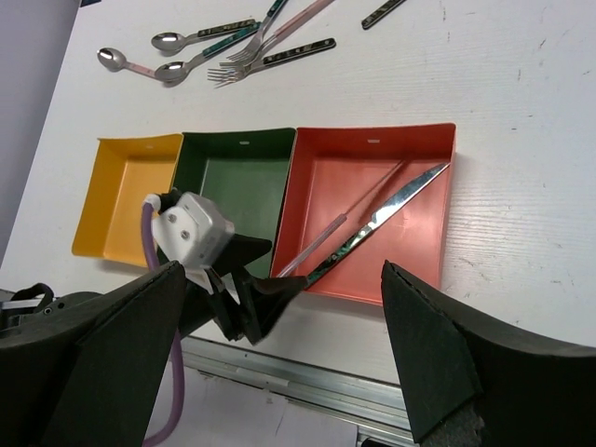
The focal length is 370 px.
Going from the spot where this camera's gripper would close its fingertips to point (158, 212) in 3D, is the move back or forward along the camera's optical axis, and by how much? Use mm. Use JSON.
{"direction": "forward", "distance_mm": 113}

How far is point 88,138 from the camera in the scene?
72.2 cm

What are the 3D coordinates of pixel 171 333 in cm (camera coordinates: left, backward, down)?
(4.6, -13.3, 3.8)

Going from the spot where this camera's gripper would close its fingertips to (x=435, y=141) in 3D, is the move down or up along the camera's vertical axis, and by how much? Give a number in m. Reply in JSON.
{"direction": "up", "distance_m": 0.115}

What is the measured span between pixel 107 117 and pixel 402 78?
22.22 inches

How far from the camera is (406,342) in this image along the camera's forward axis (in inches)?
4.59

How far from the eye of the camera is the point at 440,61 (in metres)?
0.464

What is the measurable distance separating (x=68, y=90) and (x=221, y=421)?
75.9 centimetres

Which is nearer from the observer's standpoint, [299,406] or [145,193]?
[299,406]

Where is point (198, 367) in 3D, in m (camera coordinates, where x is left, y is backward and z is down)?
(0.138, -0.502, 0.191)

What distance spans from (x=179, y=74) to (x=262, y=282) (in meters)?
0.483

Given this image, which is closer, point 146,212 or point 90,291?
point 146,212

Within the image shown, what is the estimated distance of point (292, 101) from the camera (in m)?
0.542

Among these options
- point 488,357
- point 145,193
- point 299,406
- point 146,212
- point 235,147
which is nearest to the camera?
point 488,357

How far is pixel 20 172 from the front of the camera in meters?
0.792

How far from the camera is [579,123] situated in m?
0.384

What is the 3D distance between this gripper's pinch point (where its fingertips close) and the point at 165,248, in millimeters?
137

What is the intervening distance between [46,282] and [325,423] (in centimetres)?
57.8

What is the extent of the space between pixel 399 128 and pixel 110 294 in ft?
1.179

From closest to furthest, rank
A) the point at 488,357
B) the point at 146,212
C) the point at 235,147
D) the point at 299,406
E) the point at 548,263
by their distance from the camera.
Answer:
the point at 488,357 → the point at 146,212 → the point at 548,263 → the point at 299,406 → the point at 235,147

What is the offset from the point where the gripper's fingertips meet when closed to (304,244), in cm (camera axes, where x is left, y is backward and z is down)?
(-1.4, -32.9, 0.3)

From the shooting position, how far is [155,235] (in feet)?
0.858

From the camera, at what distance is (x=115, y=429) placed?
9.3cm

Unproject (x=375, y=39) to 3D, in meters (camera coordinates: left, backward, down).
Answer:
(-0.109, -0.509, -0.267)

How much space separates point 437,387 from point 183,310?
0.808ft

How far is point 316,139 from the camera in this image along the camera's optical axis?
0.461m
